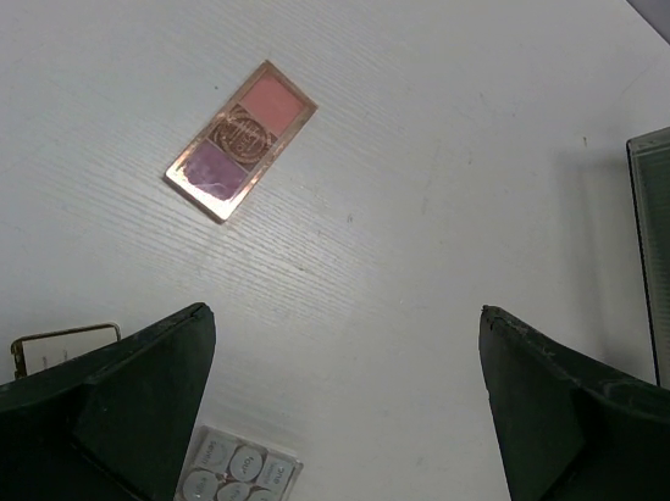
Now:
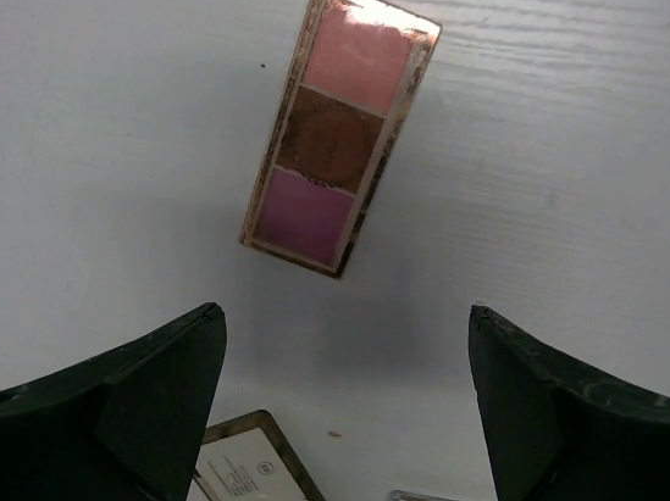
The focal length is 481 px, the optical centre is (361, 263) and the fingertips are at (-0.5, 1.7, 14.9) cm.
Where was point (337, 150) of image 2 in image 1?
[247, 144]
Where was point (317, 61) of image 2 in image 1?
[252, 95]
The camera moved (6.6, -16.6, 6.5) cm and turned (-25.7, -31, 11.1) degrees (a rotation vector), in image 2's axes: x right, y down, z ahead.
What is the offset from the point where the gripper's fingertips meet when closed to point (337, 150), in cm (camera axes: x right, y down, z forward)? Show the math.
Match in image 1: (247, 144)
Lens distortion: small
Corrected for the turn = (247, 144) rotated by (25.7, 31, -11.1) degrees = (469, -136)
Parallax in y = -136 - 150 = -286 px
Pixels from centre = -136 - 263 = -399 px
Depth = (focal length × move down - pixels from centre × move ahead) / parallax = (481 × (-16.6) - (-399) × 6.5) / (-286) = (-7984.6 - (-2593.5)) / (-286) = -5391.1 / (-286) = 18.9 cm
Right of the camera = (x - centre x) × depth / focal length = (337 - 361) × 18.9 / 481 = -0.9 cm
Down from the camera = (y - centre y) × depth / focal length = (150 - 263) × 18.9 / 481 = -4.4 cm
Offset = (right, down, depth) - fingertips = (-0.9, -4.4, 18.9) - (-0.5, 1.7, 14.9) = (-0.4, -6.1, 4.0) cm
Would closing now pinch that exact spot? no
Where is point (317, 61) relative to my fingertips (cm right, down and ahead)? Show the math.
Match in image 1: (252, 95)
Lens distortion: small
Corrected for the turn = (252, 95) rotated by (25.7, 31, -11.1) degrees = (462, -215)
Parallax in y = -215 - 61 = -276 px
Pixels from centre = -215 - 263 = -478 px
Depth = (focal length × move down - pixels from centre × move ahead) / parallax = (481 × (-16.6) - (-478) × 6.5) / (-276) = (-7984.6 - (-3107)) / (-276) = -4877.6 / (-276) = 17.7 cm
Right of the camera = (x - centre x) × depth / focal length = (317 - 361) × 17.7 / 481 = -1.6 cm
Down from the camera = (y - centre y) × depth / focal length = (61 - 263) × 17.7 / 481 = -7.4 cm
Offset = (right, down, depth) - fingertips = (-1.6, -7.4, 17.7) - (-0.5, 1.7, 14.9) = (-1.1, -9.1, 2.8) cm
Would closing now pinch that exact spot? no
